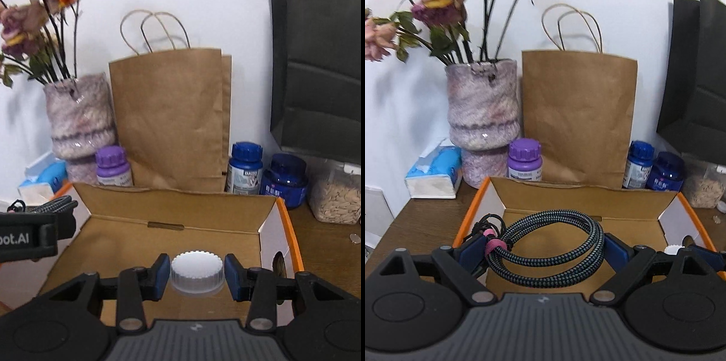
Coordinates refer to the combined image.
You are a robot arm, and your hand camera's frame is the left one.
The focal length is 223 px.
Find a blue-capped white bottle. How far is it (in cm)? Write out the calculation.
Location: (244, 171)
Edges: (228, 166), (262, 171)
Span in pixels = sqrt((262 - 228)^2 + (171 - 166)^2) = 34 px
Real span ≈ 6.2 cm
Depth = focal length * real span / span in pixels = 223 * 6.2 / 34 = 40.7 cm
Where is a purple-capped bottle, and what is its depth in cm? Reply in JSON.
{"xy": [113, 167], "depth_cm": 35.2}
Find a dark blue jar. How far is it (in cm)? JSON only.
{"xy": [285, 182], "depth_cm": 36.1}
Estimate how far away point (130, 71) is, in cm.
31.2
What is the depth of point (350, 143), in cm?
25.6
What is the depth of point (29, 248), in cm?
8.6
